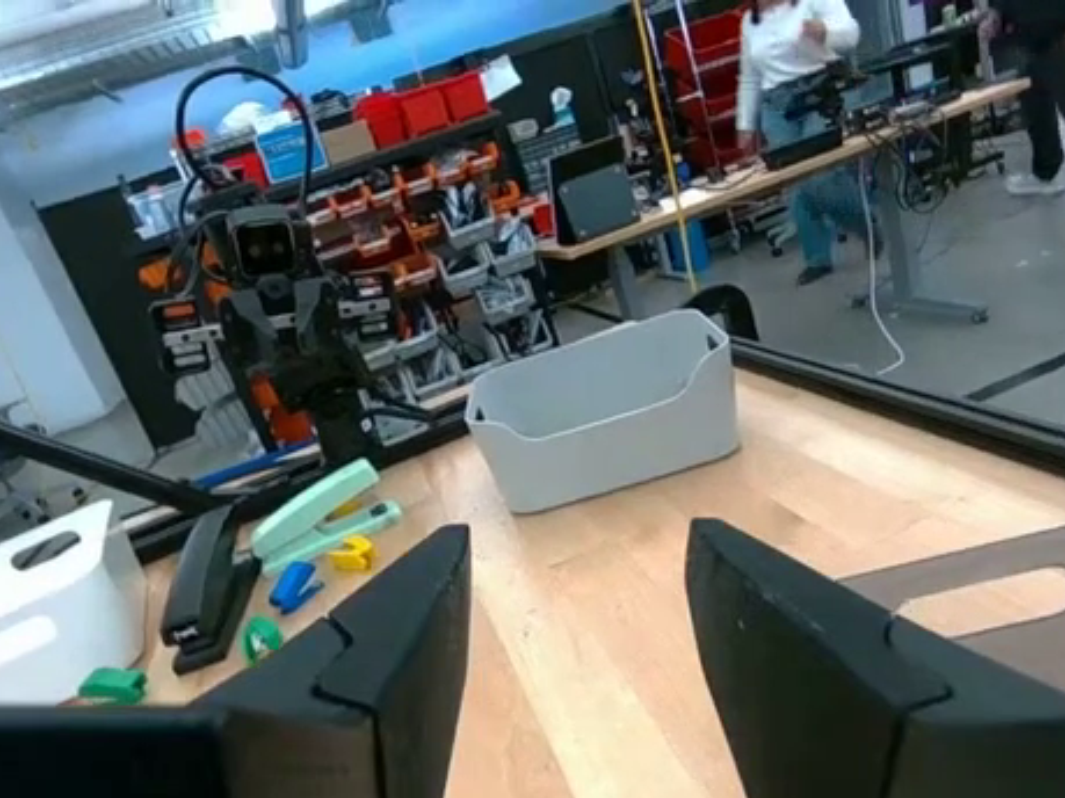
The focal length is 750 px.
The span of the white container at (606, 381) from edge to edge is 7.1 inches.
